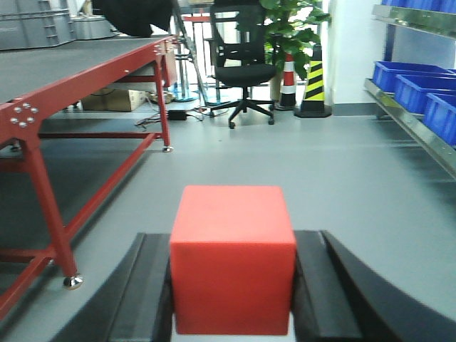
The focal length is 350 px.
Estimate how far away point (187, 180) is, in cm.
226.5
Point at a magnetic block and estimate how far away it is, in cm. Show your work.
Pixel: (233, 242)
Endpoints: (170, 259), (294, 260)
Size in pixels = √((294 - 170)² + (260 - 259)²) = 124 px
Physical size ≈ 3.7 cm
Depth = focal length × physical size / size in pixels = 350 × 3.7 / 124 = 10.4 cm
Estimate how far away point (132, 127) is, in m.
3.283
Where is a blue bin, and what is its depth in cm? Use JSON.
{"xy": [412, 88], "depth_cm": 202.3}
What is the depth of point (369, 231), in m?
1.683
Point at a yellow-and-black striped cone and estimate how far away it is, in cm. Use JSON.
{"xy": [312, 105], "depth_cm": 324.5}
